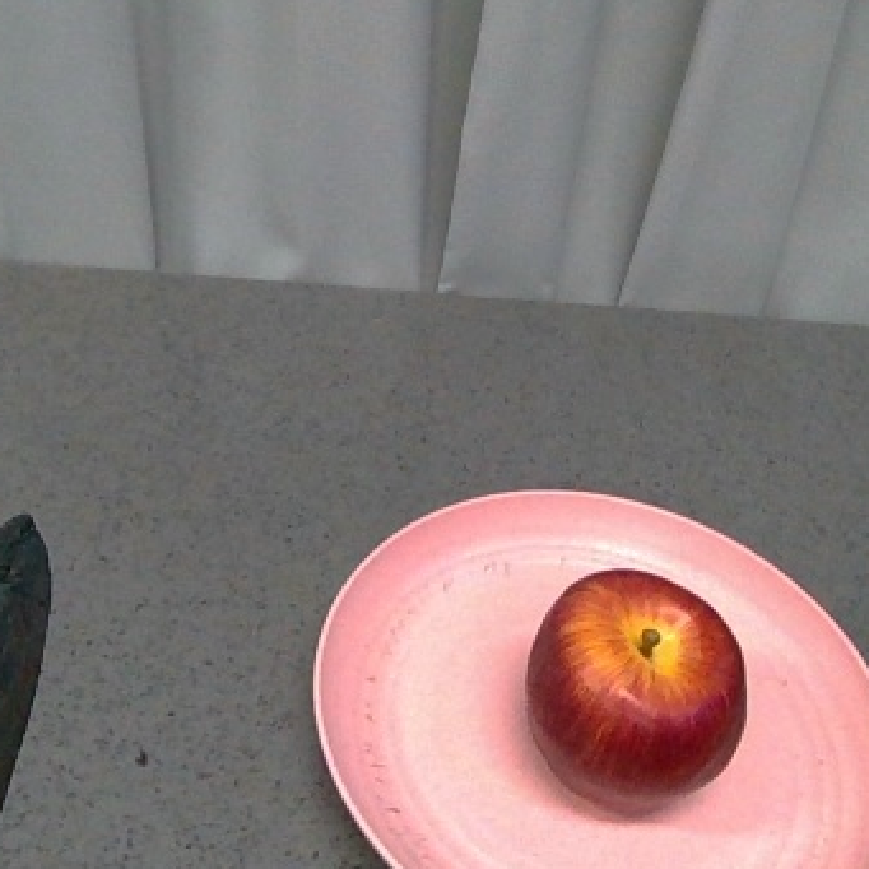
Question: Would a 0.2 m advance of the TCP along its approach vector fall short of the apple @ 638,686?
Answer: No.

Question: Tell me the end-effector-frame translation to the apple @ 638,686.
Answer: Right by 8.2 cm, down by 19.9 cm, forward by 16.3 cm.

